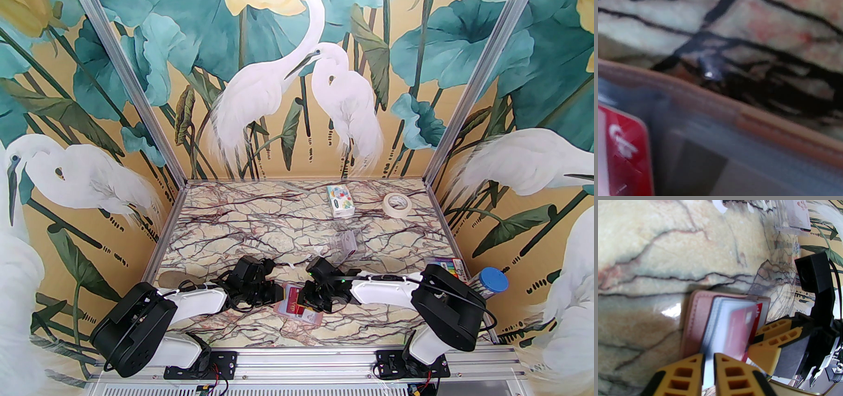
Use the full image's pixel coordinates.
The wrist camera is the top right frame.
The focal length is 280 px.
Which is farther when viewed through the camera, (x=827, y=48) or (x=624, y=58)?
(x=624, y=58)

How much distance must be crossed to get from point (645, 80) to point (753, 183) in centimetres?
4.2

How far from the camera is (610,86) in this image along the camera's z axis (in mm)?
75

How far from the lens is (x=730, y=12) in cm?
5.9

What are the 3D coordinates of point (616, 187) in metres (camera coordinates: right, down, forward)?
(-0.035, 0.033, 0.090)

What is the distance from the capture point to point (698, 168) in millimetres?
77

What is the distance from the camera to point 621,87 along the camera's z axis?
2.92 inches

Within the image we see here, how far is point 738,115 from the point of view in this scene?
6.8 cm

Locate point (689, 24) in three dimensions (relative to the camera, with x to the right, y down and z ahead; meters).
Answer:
(-0.007, -0.018, 0.064)

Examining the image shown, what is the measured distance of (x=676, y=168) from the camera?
0.08m

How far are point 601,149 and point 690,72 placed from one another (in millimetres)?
42

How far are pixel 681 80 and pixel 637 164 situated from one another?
2.9 cm

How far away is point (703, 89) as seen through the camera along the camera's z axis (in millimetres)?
72

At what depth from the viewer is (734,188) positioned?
0.08m

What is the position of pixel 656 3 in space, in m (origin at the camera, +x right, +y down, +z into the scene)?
(-0.015, -0.024, 0.064)

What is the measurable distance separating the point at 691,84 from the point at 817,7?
0.124ft

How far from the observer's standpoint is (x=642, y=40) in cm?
7.1

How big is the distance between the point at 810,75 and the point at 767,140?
19mm
